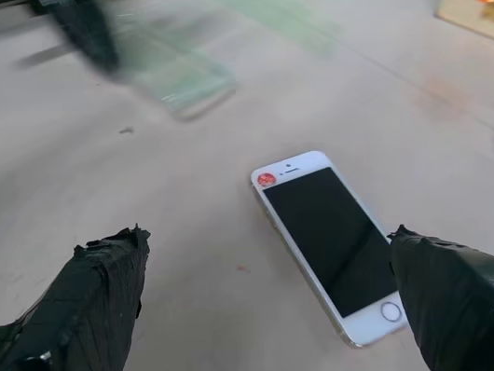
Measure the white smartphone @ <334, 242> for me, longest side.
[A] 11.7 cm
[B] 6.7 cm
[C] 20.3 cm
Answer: [A]
